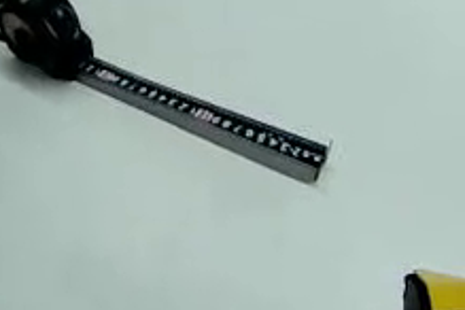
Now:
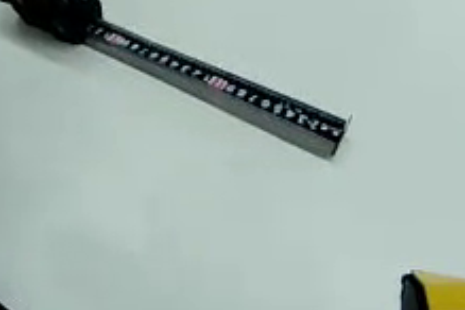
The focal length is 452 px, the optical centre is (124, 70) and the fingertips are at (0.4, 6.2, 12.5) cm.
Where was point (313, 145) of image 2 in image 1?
[296, 171]
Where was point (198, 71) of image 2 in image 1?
[185, 104]
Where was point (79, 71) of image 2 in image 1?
[71, 106]
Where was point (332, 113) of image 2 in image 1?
[313, 140]
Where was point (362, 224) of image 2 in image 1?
[347, 243]
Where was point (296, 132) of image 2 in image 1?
[279, 160]
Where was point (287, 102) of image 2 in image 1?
[270, 131]
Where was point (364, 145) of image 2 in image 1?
[345, 172]
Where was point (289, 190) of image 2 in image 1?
[277, 214]
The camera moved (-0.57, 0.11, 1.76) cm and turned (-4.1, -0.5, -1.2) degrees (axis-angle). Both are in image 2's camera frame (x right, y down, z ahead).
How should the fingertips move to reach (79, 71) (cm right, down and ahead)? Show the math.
Same point in image 1: (71, 106)
Lens distortion: small
Without the rotation = (71, 106) rotated by (4.1, 0.5, 1.2) degrees = (75, 72)
Parallax in x = 75 - 79 = -4 px, too small to triangulate
Estimated depth ≈ 37.7 cm
Right of the camera = (x - centre x) · depth / focal length = (79 - 124) · 37.7 / 452 = -3.8 cm
Down from the camera = (y - centre y) · depth / focal length = (71 - 70) · 37.7 / 452 = 0.1 cm
Offset = (right, down, depth) - fingertips = (-3.8, 0.1, 37.7) - (0.4, 6.2, 12.5) = (-4.2, -6.1, 25.2) cm
Between the fingers? no
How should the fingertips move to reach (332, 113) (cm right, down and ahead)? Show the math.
Same point in image 1: (313, 140)
Lens distortion: too large to triangulate
Estimated depth ≈ 29.7 cm
Right of the camera ≈ 14.8 cm
Down from the camera ≈ 3.1 cm
Offset = (right, down, depth) - fingertips = (14.8, 3.1, 29.7) - (0.4, 6.2, 12.5) = (14.4, -3.1, 17.2) cm
Between the fingers? no
